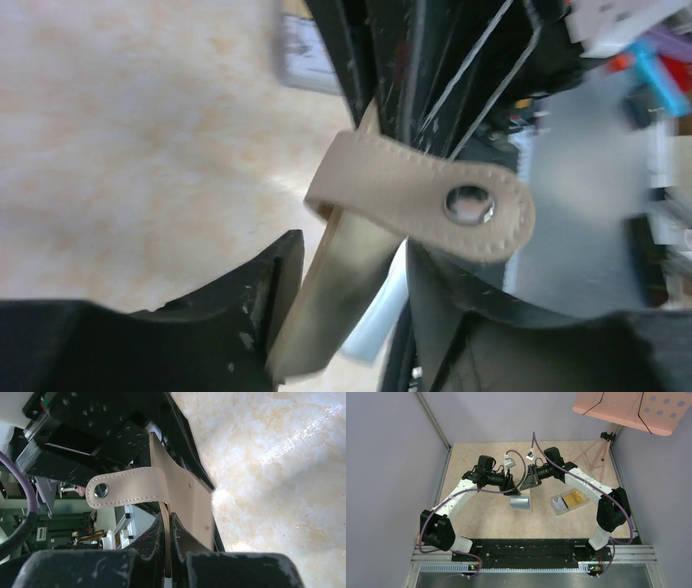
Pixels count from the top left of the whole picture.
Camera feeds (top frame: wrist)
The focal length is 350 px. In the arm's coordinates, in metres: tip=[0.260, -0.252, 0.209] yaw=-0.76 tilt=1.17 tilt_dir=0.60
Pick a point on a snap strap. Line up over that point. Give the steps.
Snap strap: at (407, 188)
Spot straight below the gripper: (255, 265)
Error right in the image ≈ -0.023 m, after correcting for the viewing angle (in raw pixels, the point is right of the landing spot)
Error up in the image ≈ 0.002 m
Image right, in the arm's axes = (cos(yaw), sin(yaw)) = (cos(-0.76), sin(-0.76)) = (0.725, -0.689)
Image up, in the arm's axes = (-sin(yaw), cos(yaw)) = (0.689, 0.725)
Move = error right × image right + error up × image up = -0.023 × (0.725, -0.689) + 0.002 × (0.689, 0.725) = (-0.015, 0.017) m
New position = tip + move = (0.260, -0.252) + (-0.015, 0.017) = (0.245, -0.235) m
Distance to move = √((-0.015)² + 0.017²) = 0.023 m
Already lined up (within 0.02 m)? 0.023 ≥ 0.02, so no
